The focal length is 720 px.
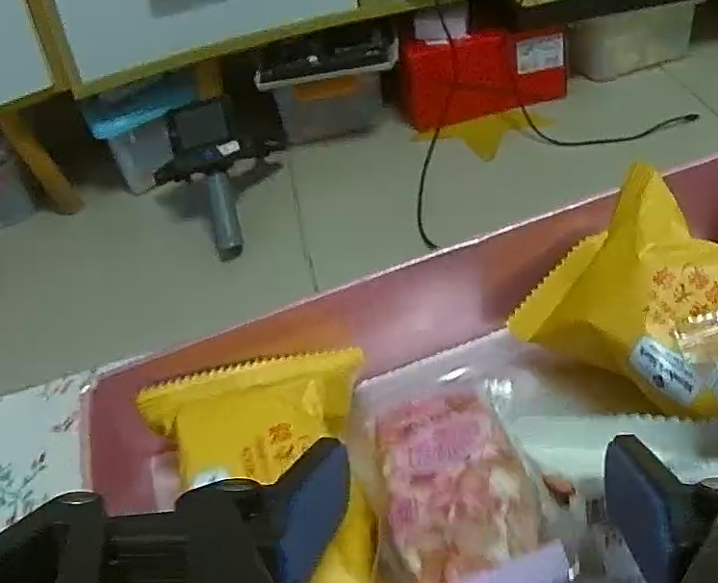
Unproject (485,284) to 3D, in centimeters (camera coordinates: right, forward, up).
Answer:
(4.4, 24.8, 0.2)

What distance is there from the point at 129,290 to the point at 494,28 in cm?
58.3

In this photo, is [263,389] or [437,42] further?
[437,42]

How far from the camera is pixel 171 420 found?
0.216 m

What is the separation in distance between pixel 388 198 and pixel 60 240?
1.521 feet

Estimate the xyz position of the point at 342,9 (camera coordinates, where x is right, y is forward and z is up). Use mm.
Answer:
(-29, 841, 346)

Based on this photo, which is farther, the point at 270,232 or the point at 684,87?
the point at 684,87

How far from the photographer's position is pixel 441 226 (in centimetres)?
83.0

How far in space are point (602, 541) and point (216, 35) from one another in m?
0.807

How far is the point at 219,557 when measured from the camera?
0.086 meters

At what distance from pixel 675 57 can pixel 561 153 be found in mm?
321

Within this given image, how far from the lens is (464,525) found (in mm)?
166

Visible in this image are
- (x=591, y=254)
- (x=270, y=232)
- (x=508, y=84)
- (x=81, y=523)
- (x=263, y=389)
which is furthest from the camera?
(x=508, y=84)

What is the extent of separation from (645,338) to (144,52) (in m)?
0.783

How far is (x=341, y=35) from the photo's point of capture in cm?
90.3

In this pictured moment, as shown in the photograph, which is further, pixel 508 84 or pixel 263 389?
pixel 508 84

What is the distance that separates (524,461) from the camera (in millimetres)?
178

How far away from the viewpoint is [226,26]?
82.7cm

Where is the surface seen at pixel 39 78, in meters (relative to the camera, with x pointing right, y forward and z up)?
(-0.408, 0.812, 0.259)

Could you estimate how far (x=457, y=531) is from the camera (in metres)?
0.166

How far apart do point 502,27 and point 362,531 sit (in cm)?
86.4

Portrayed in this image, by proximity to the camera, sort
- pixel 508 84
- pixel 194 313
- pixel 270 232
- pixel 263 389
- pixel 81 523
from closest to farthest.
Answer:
pixel 81 523
pixel 263 389
pixel 194 313
pixel 270 232
pixel 508 84

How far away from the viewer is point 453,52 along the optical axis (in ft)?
2.974
